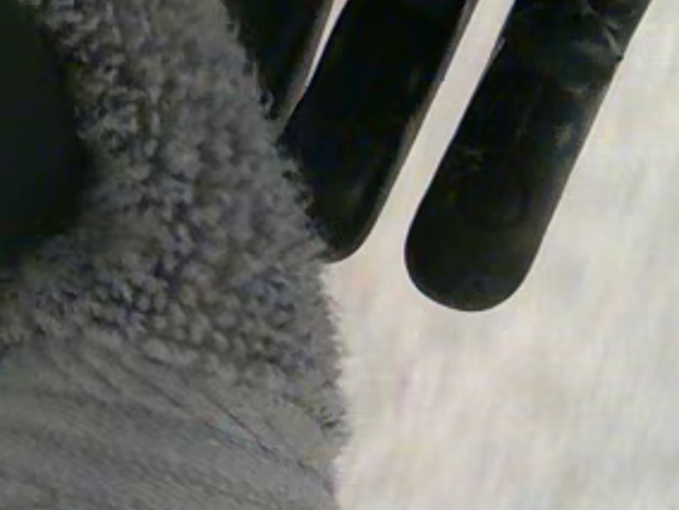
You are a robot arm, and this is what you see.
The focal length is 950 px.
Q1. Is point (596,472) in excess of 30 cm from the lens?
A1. Yes

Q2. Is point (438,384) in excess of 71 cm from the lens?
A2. No

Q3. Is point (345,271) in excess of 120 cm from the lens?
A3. No

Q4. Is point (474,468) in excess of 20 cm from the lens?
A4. Yes

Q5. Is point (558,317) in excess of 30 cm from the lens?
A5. Yes

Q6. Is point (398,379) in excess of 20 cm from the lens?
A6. Yes

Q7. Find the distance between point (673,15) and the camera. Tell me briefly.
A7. Roughly 54.1 cm.

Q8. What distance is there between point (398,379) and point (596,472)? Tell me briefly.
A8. Approximately 11.4 cm.

